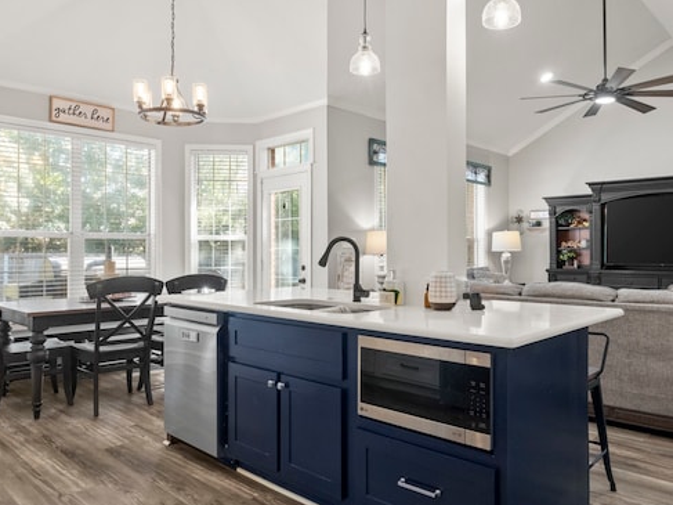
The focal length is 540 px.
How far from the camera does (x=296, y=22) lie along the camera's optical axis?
499cm

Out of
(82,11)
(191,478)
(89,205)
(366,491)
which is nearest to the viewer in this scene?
(366,491)

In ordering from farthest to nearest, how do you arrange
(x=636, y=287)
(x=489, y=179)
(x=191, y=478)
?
(x=489, y=179)
(x=636, y=287)
(x=191, y=478)

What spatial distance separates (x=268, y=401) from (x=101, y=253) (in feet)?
12.3

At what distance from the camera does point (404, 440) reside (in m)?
2.02

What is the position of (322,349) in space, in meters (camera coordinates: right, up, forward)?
(-0.06, -0.42, 2.35)

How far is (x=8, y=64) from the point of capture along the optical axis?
4889 millimetres

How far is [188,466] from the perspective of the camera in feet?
9.98

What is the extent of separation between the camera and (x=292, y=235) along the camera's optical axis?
6.06 meters

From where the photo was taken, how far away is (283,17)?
4.96 meters

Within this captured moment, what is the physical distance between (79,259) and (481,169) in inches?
217

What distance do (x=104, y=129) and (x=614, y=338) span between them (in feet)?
16.5

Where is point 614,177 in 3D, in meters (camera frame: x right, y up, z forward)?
(3.95, 1.06, 7.49)

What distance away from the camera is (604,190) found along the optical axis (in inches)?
284

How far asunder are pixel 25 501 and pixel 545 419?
2.41m

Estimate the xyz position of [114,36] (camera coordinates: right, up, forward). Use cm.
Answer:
(-203, 197, 503)

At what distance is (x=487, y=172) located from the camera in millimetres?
8137

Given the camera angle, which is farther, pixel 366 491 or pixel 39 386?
pixel 39 386

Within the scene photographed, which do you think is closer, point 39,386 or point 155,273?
point 39,386

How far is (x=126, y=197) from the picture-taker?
5811mm

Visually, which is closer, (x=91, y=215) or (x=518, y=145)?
(x=91, y=215)

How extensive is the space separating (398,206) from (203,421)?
1592mm

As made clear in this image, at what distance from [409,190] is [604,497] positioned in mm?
1758
